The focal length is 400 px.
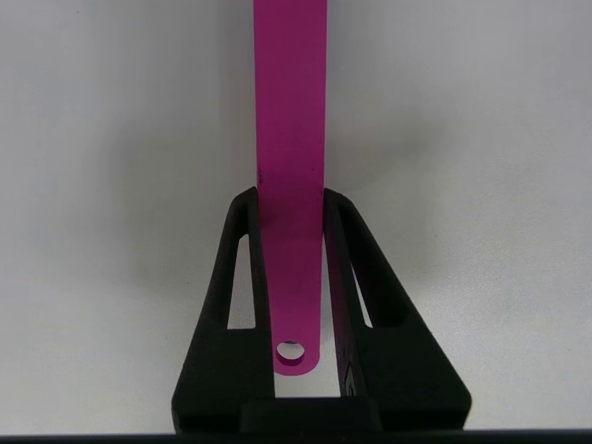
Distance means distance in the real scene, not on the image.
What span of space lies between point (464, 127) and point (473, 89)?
1.2 cm

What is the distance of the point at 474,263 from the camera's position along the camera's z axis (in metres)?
0.14

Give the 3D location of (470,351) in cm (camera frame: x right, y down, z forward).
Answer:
(6.3, 4.7, 14.9)

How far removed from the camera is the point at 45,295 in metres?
0.14

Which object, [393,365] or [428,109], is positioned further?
[428,109]

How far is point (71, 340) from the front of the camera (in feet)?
0.47

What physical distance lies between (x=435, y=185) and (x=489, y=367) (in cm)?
7.2

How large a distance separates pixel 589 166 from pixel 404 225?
0.197 ft

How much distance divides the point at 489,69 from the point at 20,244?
0.17 meters

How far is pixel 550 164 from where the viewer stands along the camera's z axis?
0.13m

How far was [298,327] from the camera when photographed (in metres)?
0.13

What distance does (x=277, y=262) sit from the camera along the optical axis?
12.0 cm

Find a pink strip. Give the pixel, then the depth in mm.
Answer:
(290, 123), 106 mm

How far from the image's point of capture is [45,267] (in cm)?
13.5

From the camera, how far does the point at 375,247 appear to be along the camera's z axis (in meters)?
0.10

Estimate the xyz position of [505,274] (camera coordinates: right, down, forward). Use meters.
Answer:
(0.071, 0.018, 0.142)

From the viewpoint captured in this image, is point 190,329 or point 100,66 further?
point 190,329
